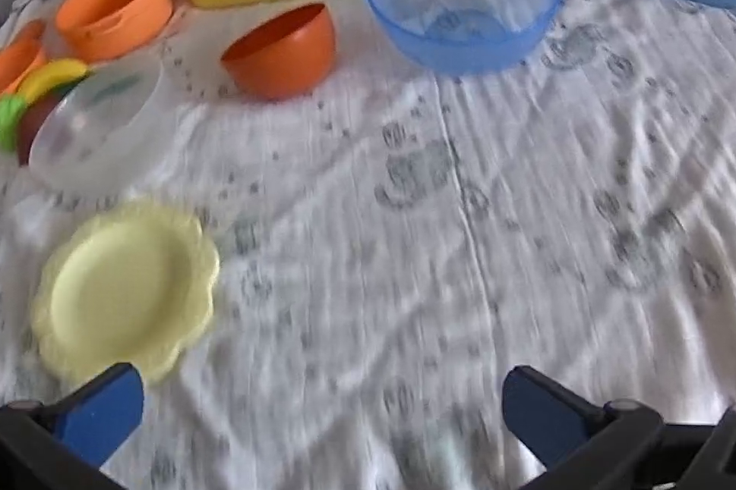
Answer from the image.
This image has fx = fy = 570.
Question: in the photo, does the small yellow scalloped plate at (128, 289) have to go down or up to get to the orange dish at (284, 56)?
Answer: up

Question: Tell me whether the small yellow scalloped plate at (128, 289) is left or right of the orange dish at (284, 56) in the image.
Answer: left

Question: Is the width of the orange dish at (284, 56) too great for fingers that open to 3.7 centimetres? (Y/N)
Answer: Y

